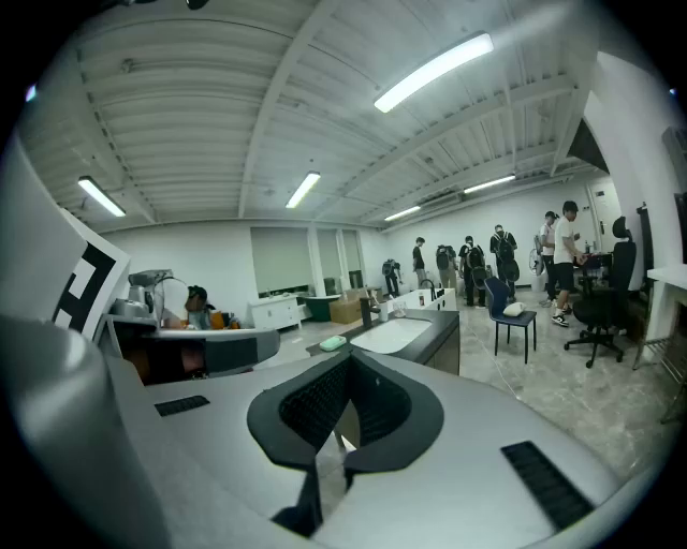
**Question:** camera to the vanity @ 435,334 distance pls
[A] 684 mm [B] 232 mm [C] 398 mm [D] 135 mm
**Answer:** A

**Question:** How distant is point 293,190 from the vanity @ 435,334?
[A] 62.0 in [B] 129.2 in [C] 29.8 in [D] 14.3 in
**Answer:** B

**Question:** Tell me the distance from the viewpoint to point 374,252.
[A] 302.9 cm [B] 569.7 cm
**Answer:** B

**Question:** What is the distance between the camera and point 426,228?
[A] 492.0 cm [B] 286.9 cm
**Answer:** A

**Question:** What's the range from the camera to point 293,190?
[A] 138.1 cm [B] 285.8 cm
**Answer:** B

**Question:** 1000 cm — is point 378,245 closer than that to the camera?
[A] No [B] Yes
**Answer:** B

